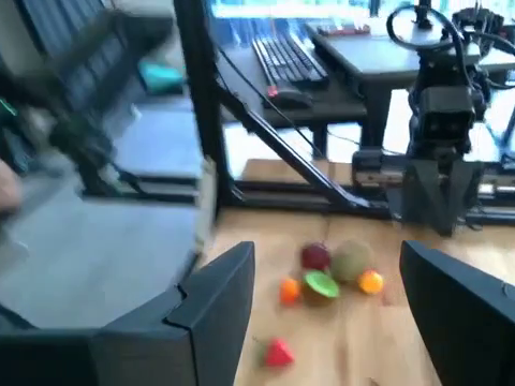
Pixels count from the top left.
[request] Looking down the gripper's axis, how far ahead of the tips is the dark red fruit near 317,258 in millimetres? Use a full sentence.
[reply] Projected onto the approach axis, the distance from the fingertips to the dark red fruit near 317,258 comes to 336 mm.
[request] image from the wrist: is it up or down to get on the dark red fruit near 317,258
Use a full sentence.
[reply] Going by the hand-eye camera, the hand must shift toward the dark red fruit near 317,258 down.
